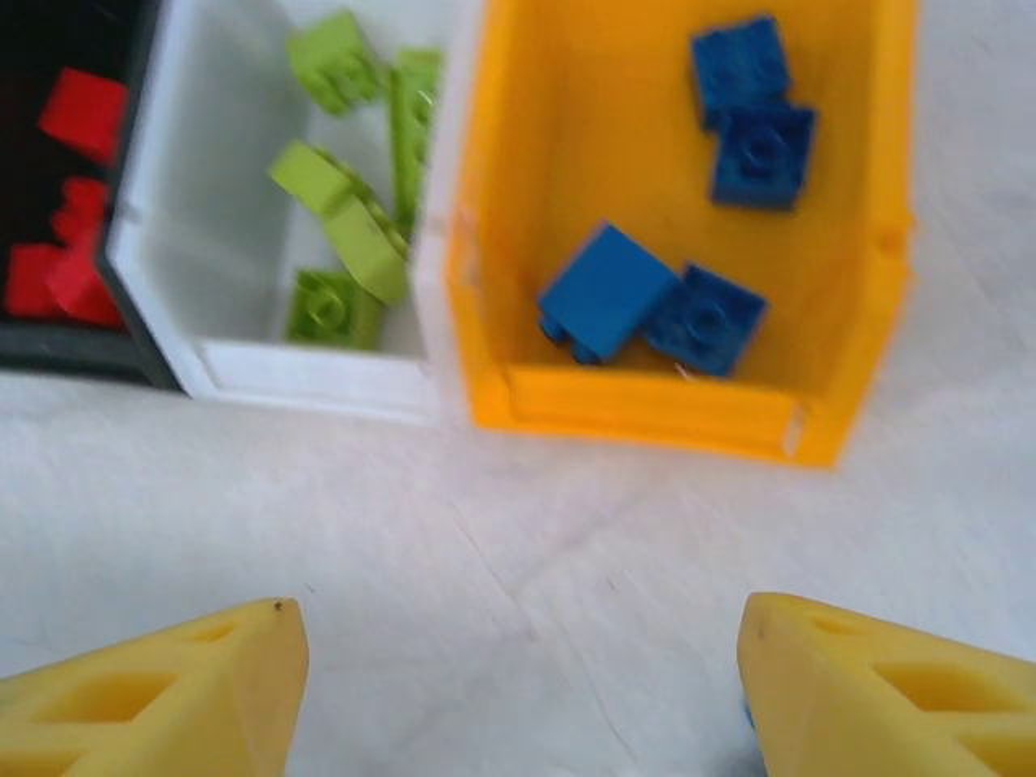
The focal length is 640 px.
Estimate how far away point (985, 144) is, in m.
0.23
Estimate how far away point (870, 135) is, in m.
0.17
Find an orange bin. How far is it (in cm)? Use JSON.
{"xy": [648, 407], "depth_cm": 20.3}
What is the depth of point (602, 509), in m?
0.24
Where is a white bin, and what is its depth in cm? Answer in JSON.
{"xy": [293, 377], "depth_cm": 23.5}
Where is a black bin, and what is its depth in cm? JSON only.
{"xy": [65, 343], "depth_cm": 26.0}
